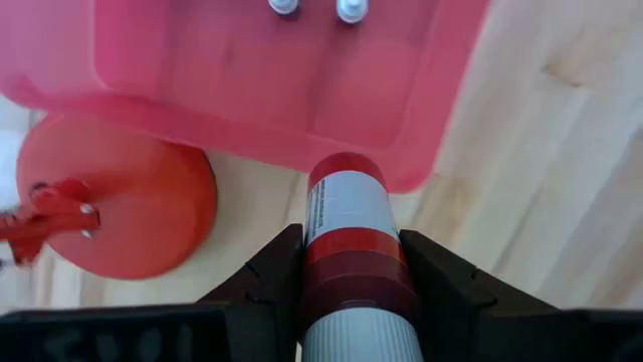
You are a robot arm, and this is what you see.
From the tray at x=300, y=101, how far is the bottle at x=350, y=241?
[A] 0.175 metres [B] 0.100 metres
A
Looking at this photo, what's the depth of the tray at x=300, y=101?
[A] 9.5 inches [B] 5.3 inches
A
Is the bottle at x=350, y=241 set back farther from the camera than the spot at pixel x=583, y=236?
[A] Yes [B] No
B
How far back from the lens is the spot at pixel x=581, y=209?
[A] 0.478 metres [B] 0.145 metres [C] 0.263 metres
C
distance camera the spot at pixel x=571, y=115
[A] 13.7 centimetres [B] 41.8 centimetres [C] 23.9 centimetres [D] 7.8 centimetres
C
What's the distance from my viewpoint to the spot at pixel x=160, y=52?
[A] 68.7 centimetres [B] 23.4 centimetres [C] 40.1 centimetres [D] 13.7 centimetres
B
